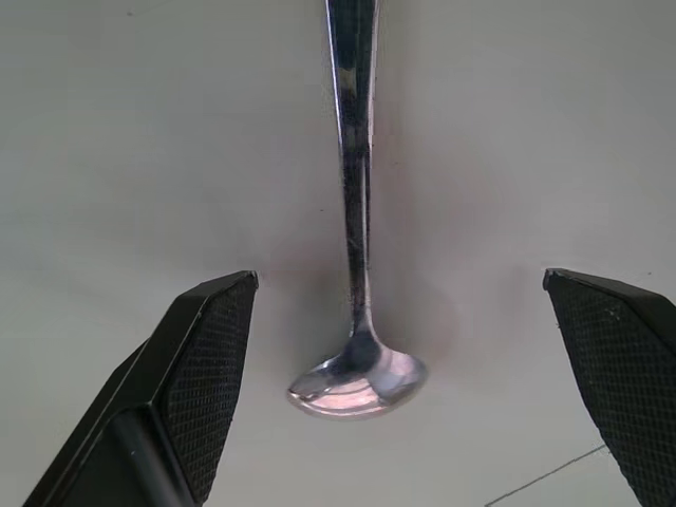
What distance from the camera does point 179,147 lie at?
0.089 meters

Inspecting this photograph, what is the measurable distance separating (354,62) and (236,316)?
0.057 metres

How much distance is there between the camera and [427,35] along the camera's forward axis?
0.082 metres

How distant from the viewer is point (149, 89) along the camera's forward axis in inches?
3.25

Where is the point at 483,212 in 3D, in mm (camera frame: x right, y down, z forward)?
(39, -10, 107)

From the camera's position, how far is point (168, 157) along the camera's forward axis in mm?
90

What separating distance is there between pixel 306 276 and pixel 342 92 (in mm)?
46

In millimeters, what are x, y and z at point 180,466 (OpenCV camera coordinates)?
(-22, 31, 61)

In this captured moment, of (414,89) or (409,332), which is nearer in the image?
(414,89)

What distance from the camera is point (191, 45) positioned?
0.261ft

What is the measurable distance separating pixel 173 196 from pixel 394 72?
0.182ft

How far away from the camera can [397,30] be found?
80mm

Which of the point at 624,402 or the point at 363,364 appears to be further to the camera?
the point at 363,364

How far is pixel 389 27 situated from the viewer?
0.079 m

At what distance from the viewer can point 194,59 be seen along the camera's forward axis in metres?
0.081

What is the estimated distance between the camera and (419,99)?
0.089 metres

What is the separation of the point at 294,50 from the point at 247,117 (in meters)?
0.017

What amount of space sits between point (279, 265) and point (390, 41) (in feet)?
0.186

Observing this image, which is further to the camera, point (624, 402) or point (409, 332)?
point (409, 332)

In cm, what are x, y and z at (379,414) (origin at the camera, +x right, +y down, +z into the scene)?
(1.5, 5.0, 12.9)

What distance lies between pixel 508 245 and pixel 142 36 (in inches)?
3.90
